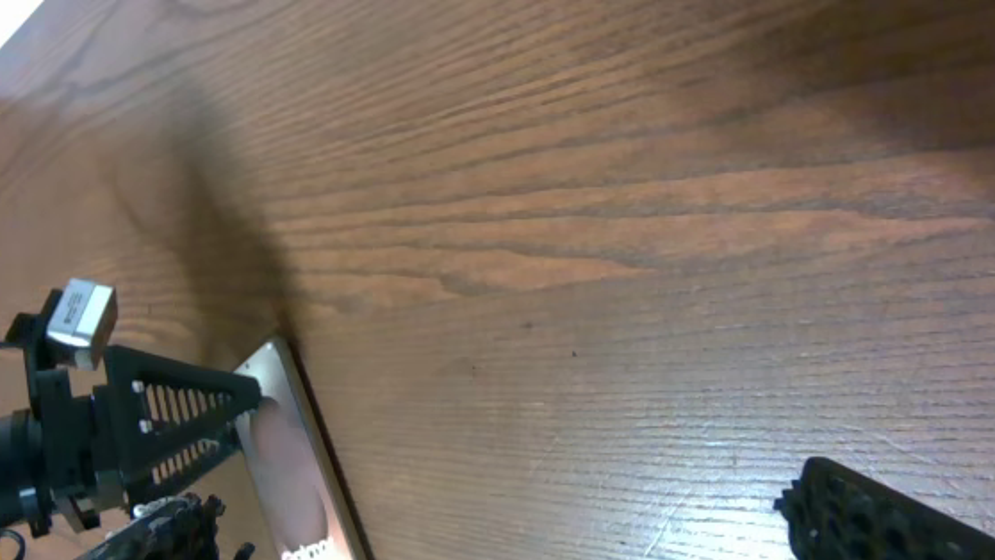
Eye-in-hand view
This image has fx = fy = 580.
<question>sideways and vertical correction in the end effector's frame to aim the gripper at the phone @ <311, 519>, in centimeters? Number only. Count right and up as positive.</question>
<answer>[-10.2, -18.0]</answer>
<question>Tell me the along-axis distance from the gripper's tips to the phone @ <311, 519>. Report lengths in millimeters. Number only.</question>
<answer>189</answer>
